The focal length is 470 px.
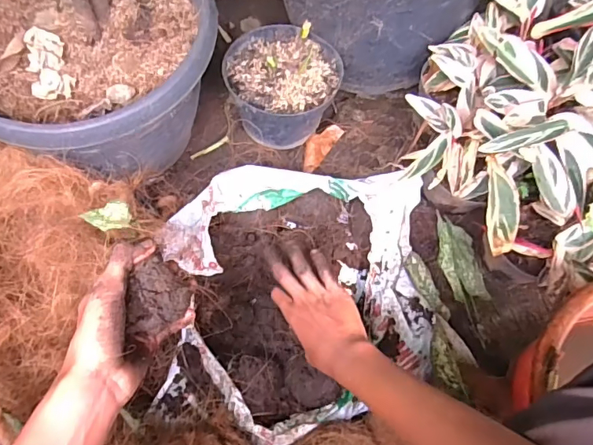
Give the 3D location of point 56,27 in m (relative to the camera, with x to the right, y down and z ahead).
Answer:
(-0.321, -0.261, 0.607)

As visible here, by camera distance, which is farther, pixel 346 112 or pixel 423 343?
pixel 346 112

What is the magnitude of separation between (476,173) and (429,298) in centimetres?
18.4

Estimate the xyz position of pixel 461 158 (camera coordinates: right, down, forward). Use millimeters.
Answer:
(221, -86, 644)

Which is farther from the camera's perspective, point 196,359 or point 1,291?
point 196,359

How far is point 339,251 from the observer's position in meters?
0.703

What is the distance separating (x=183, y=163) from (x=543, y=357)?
55.3 cm

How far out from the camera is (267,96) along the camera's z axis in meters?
0.679

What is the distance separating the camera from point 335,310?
0.539 meters

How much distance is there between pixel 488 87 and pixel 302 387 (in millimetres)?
464

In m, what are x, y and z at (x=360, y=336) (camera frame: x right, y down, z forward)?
(0.068, 0.123, 0.510)

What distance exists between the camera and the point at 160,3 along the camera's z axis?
61.2 centimetres

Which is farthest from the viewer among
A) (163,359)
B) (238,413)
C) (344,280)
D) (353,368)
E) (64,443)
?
(344,280)

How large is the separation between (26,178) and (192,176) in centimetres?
26.3

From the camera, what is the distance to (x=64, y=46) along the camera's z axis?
1.964ft

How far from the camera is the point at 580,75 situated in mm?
606

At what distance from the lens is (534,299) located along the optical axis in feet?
2.298

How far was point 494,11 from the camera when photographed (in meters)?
0.676

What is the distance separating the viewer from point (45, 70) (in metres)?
0.569

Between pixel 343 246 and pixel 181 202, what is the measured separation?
0.856ft

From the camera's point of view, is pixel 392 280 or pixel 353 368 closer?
pixel 353 368

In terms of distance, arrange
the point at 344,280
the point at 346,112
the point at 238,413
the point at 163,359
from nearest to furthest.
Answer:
the point at 238,413, the point at 163,359, the point at 344,280, the point at 346,112

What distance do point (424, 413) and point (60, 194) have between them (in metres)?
0.466
